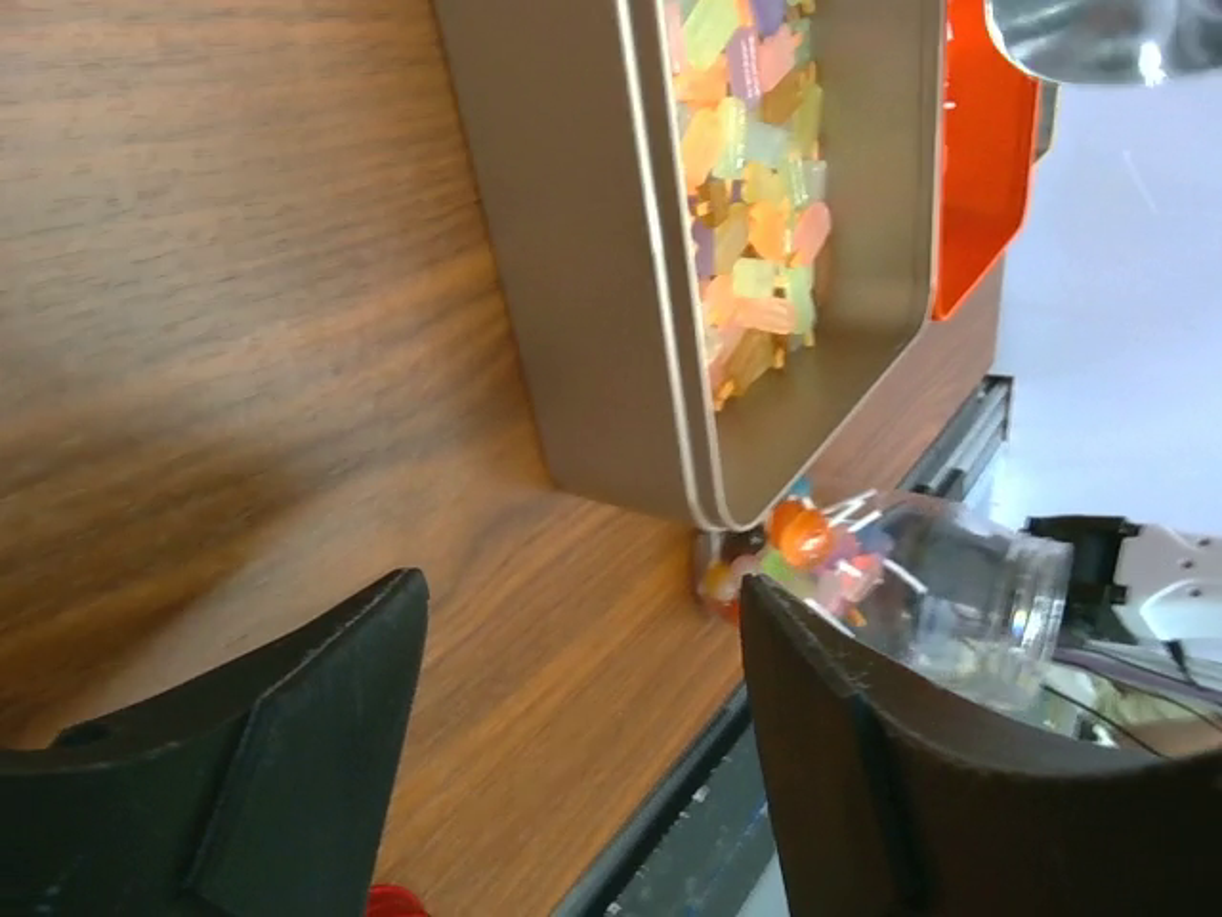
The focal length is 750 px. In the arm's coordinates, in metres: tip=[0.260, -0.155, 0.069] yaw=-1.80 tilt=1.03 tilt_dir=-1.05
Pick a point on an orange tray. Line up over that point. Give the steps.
Orange tray: at (990, 119)
Where the gripper would land: (397, 527)
Offset right in the picture: about 0.388 m
Offset up in the picture: about 0.162 m
Picture right, in the arm's axes = (cos(yaw), sin(yaw)) = (cos(-1.80), sin(-1.80)) = (-0.227, -0.974)
Picture up, in the arm's axes = (-sin(yaw), cos(yaw)) = (0.974, -0.227)
Move = offset right * picture right + offset up * picture up = 0.388 * (-0.227, -0.974) + 0.162 * (0.974, -0.227) = (0.070, -0.415) m
Goal = tip + move = (0.260, -0.155) + (0.070, -0.415) = (0.330, -0.570) m
Distance to move = sqrt(0.070^2 + (-0.415)^2) = 0.421 m
Lined up before the move (within 0.02 m)? 0.421 >= 0.02, so no
